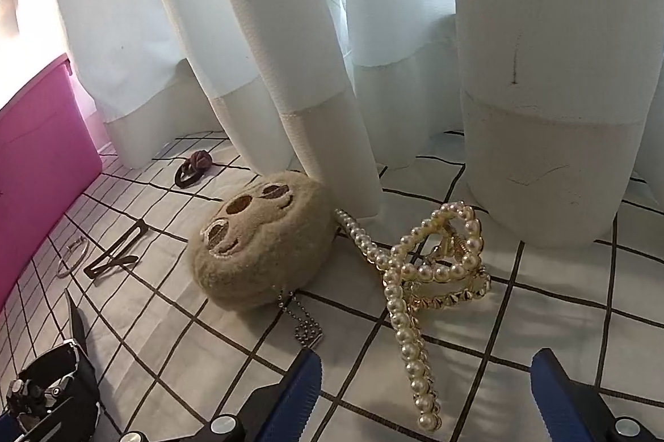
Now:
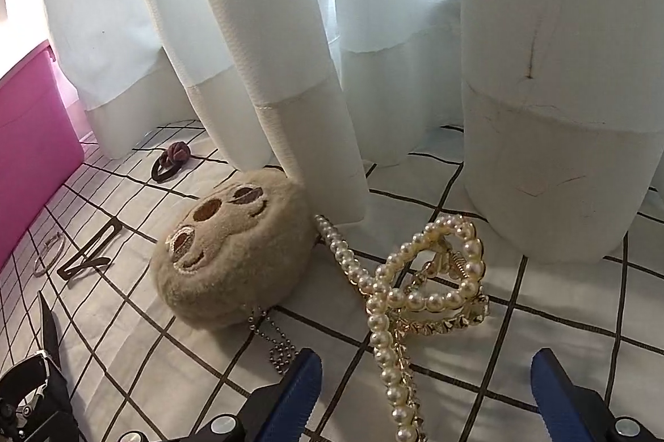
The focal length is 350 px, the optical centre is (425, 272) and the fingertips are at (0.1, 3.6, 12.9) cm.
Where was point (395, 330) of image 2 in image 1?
[408, 304]
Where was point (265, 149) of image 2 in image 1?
[287, 154]
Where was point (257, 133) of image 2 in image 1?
[280, 139]
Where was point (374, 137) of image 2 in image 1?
[384, 142]
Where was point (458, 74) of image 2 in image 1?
[457, 83]
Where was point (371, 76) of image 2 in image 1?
[380, 87]
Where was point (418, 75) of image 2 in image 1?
[422, 85]
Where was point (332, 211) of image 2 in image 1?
[350, 206]
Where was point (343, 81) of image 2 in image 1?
[356, 92]
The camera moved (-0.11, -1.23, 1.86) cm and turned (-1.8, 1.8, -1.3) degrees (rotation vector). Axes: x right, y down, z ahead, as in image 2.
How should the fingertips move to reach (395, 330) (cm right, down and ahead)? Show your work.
In image 1: (408, 304)
Lens distortion: small
Corrected for the turn = (408, 304) rotated by (1.8, -1.8, 1.3) degrees = (396, 292)
Shift in y = 292 - 330 = -38 px
Pixels from centre = 292 - 272 = 20 px
Depth = (focal length × move down - pixels from centre × move ahead) / shift = (350 × (-1.23) - 20 × 1.86) / (-38) = (-430.5 - 37.2) / (-38) = -467.7 / (-38) = 12.3 cm
Right of the camera = (x - centre x) × depth / focal length = (395 - 425) × 12.3 / 350 = -1.1 cm
Down from the camera = (y - centre y) × depth / focal length = (330 - 272) × 12.3 / 350 = 2.0 cm
From the fingertips = (right, down, depth) - fingertips = (-1.1, 2.0, 12.3) - (0.1, 3.6, 12.9) = (-1.2, -1.6, -0.6) cm
Would the fingertips close on that exact spot? maybe
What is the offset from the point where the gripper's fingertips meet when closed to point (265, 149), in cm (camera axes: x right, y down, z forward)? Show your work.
In image 1: (287, 154)
Lens distortion: too large to triangulate
Depth ≈ 19.4 cm
Right of the camera ≈ -10.1 cm
Down from the camera ≈ -7.8 cm
From the fingertips = (right, down, depth) - fingertips = (-10.1, -7.8, 19.4) - (0.1, 3.6, 12.9) = (-10.2, -11.4, 6.5) cm
Would the fingertips close on that exact spot? no
